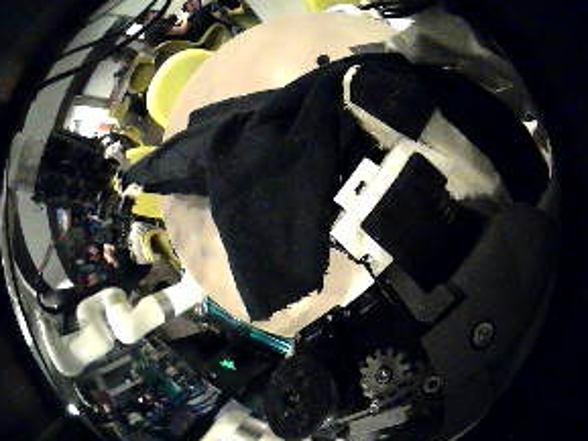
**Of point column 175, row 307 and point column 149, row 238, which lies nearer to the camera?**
point column 175, row 307

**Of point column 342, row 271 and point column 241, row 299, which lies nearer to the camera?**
point column 342, row 271

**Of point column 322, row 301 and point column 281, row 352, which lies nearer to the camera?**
point column 322, row 301

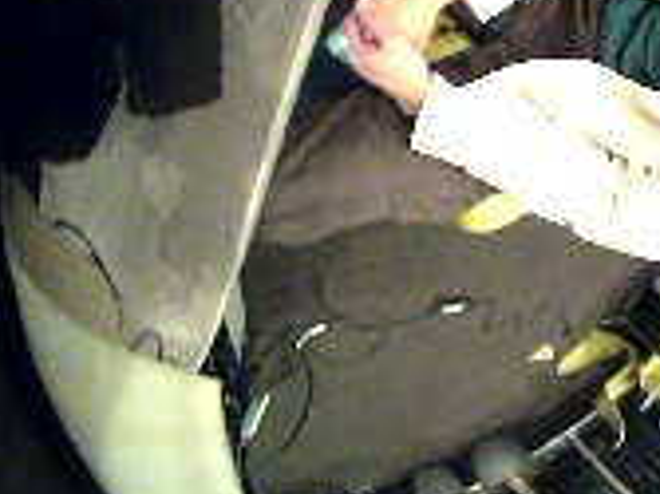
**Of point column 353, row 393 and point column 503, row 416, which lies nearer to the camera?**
point column 353, row 393

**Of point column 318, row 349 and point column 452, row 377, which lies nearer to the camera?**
point column 318, row 349

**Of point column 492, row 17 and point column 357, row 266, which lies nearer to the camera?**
point column 492, row 17

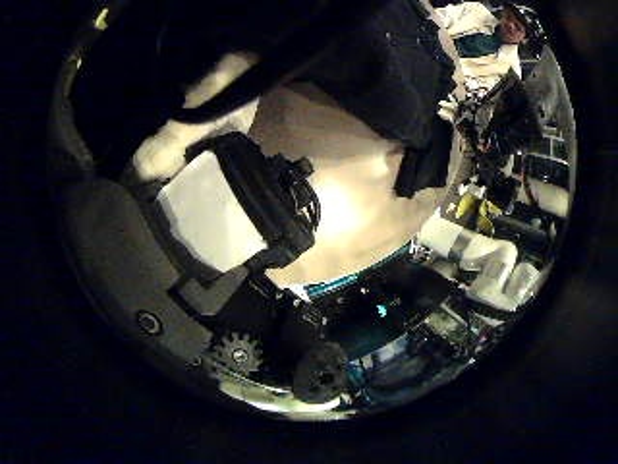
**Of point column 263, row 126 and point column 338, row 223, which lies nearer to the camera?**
point column 263, row 126

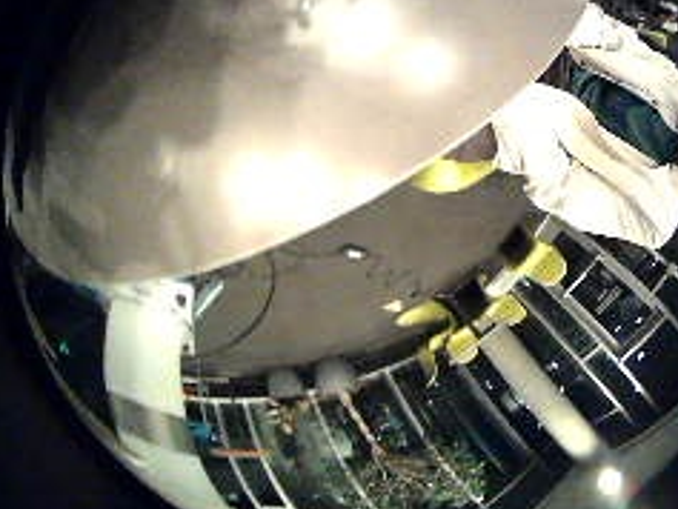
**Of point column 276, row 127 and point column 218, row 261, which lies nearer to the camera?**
point column 276, row 127

